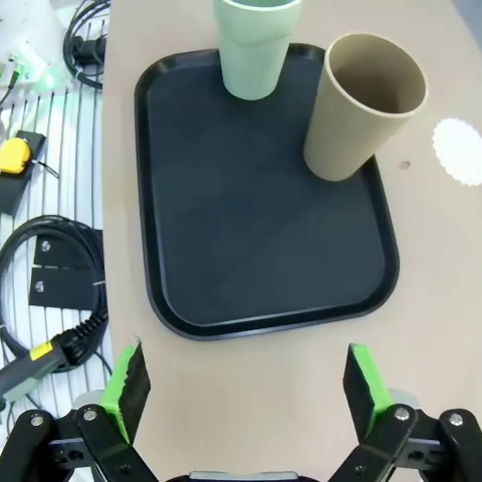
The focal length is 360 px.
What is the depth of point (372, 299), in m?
0.36
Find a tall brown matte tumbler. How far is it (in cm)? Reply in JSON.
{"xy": [373, 89], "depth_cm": 30.4}
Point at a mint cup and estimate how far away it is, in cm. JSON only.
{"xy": [257, 27], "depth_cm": 27.1}
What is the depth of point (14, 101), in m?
0.56
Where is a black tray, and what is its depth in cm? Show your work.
Location: (259, 246)
Opposite edges: (140, 202), (379, 174)
Size in pixels = √((379 − 140)² + (202 − 174)²) = 241 px
Real size ≈ 26.2 cm
Depth = focal length × real size ÷ size in pixels = 360 × 26.2 ÷ 241 = 39.1 cm
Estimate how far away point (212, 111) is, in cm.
40.2
